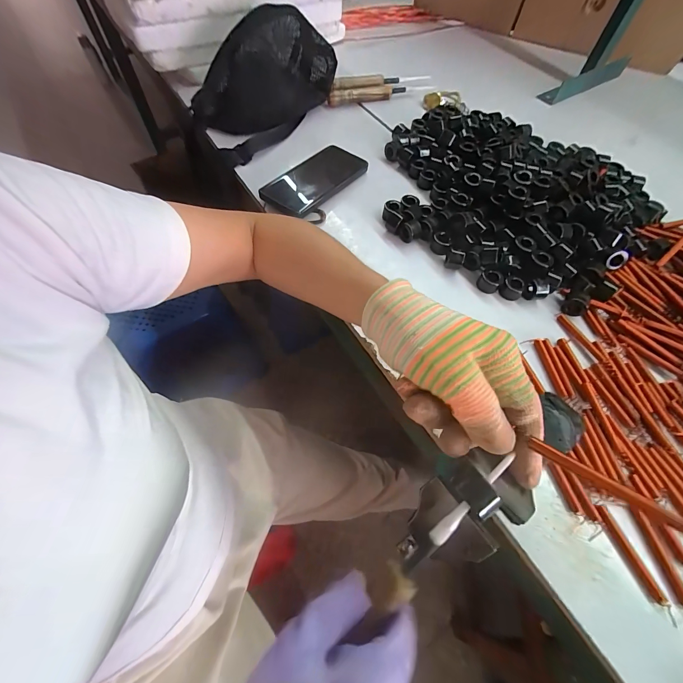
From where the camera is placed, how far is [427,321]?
0.680 ft

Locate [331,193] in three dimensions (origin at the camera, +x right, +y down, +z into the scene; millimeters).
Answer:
(-15, -214, 460)

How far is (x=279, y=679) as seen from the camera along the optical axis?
16.7cm

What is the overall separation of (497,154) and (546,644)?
79.4 centimetres

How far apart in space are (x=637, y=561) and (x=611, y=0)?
3.229ft

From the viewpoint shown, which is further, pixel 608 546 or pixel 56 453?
pixel 608 546

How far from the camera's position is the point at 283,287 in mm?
332

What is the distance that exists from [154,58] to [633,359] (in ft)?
2.800

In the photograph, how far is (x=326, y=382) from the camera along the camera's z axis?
3.650ft

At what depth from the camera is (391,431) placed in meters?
1.006

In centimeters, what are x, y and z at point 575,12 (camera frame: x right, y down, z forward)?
(49.2, -69.2, 66.9)

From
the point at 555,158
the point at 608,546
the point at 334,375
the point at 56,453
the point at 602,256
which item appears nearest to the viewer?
the point at 56,453

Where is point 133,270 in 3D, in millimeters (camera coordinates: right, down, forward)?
(-143, -49, 219)

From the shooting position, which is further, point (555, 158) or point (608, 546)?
point (555, 158)

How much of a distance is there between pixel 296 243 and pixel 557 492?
0.328 metres

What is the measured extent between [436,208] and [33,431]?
464 millimetres

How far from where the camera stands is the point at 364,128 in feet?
1.838

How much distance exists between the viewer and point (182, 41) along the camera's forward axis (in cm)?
55.5

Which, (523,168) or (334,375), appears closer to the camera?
(523,168)

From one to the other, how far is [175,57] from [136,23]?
62 mm

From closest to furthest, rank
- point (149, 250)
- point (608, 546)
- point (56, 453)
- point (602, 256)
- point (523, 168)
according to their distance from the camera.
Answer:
point (56, 453) < point (149, 250) < point (608, 546) < point (602, 256) < point (523, 168)

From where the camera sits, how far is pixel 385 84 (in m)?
0.605

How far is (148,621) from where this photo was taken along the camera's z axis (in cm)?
29.3
